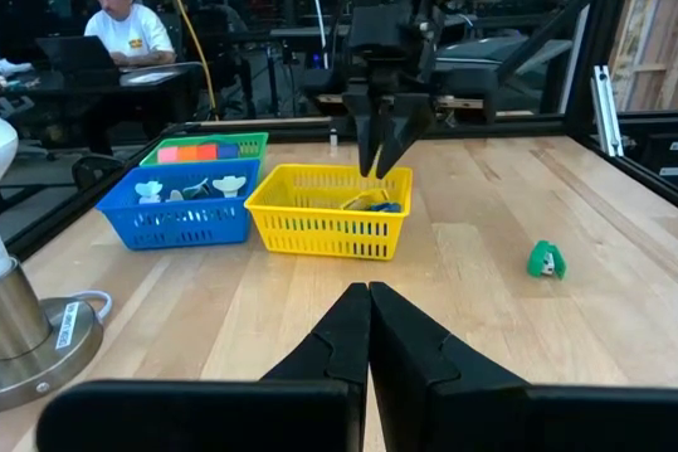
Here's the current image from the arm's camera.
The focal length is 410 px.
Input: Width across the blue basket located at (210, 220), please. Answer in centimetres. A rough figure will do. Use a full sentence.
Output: Measured across, the blue basket located at (210, 220) comes to 14cm.
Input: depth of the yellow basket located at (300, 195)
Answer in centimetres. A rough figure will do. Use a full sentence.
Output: Relative to the camera, the yellow basket located at (300, 195) sits at a depth of 48cm.
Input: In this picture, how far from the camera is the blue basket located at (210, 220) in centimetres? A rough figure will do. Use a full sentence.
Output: The blue basket located at (210, 220) sits 41cm from the camera.
